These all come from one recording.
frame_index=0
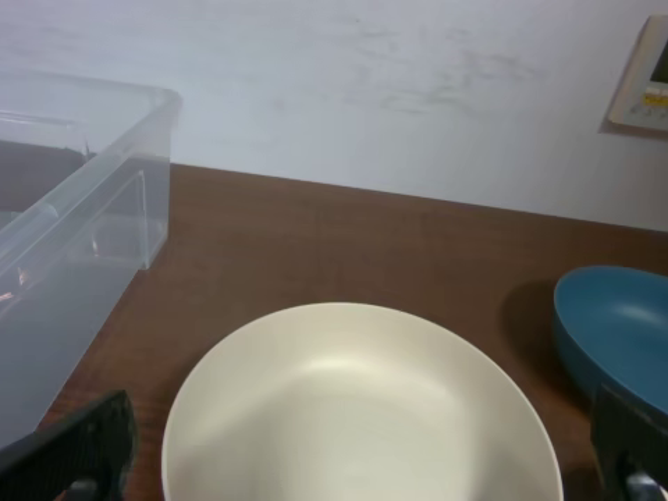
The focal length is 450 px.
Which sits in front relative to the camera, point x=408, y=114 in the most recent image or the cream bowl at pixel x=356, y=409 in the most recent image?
cream bowl at pixel x=356, y=409 in the most recent image
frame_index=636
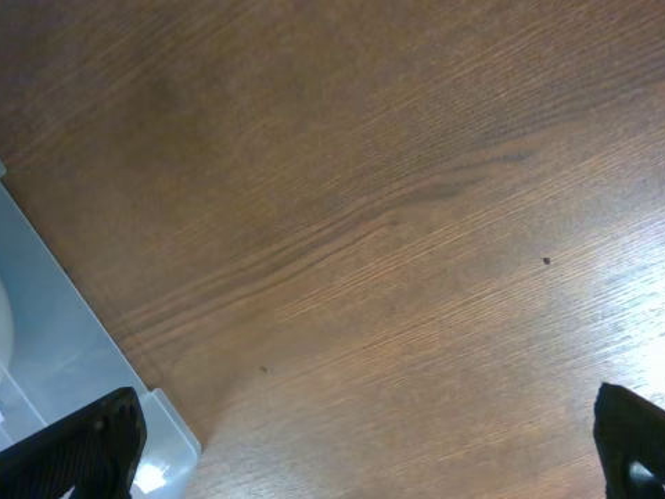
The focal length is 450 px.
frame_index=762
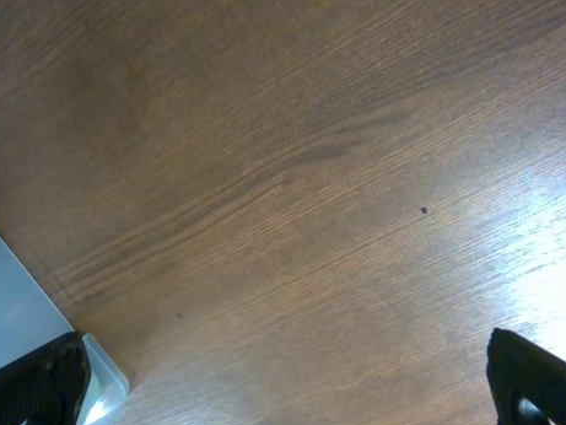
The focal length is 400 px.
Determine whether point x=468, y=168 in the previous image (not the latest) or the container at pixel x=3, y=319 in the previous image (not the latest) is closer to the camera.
point x=468, y=168 in the previous image (not the latest)
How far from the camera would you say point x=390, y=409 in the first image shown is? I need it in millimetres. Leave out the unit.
307
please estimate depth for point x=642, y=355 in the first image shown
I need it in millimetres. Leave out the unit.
386
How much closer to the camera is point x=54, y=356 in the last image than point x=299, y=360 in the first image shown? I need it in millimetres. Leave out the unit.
232
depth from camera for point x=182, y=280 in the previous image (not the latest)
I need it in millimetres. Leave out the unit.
351
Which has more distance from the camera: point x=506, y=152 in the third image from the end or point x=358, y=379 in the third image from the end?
point x=506, y=152 in the third image from the end
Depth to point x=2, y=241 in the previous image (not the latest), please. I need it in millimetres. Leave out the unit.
370
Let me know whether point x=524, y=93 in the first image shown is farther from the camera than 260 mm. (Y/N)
Y
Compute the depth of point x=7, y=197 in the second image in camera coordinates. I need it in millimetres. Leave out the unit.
361
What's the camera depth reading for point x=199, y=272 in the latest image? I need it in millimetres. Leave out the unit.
338
